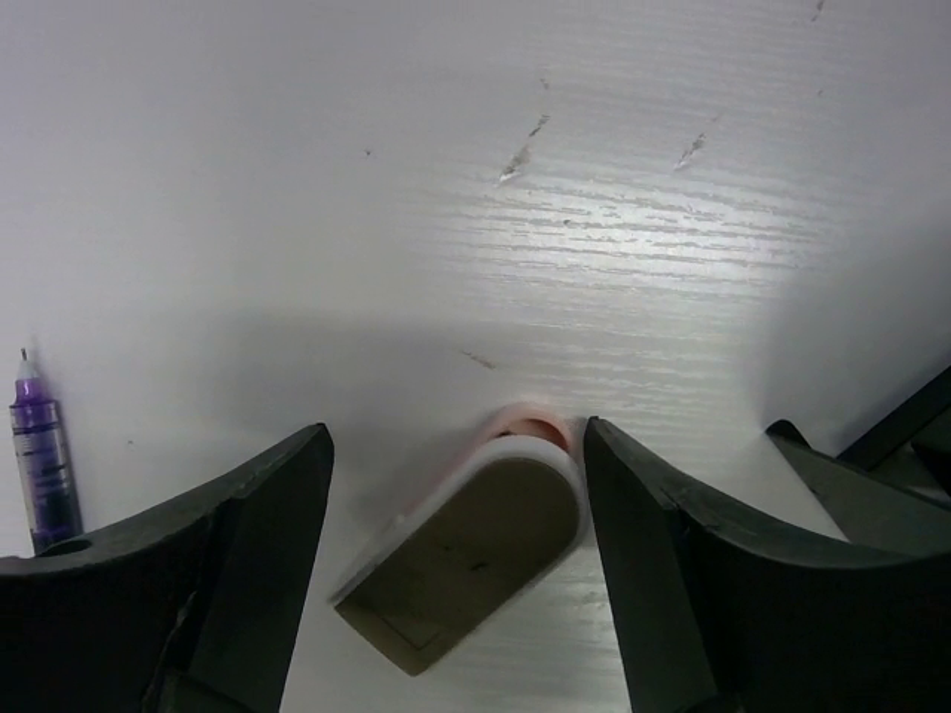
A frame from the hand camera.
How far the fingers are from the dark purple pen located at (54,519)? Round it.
The dark purple pen located at (54,519) is 10 centimeters away.
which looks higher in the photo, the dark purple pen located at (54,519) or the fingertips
The fingertips are higher in the photo.
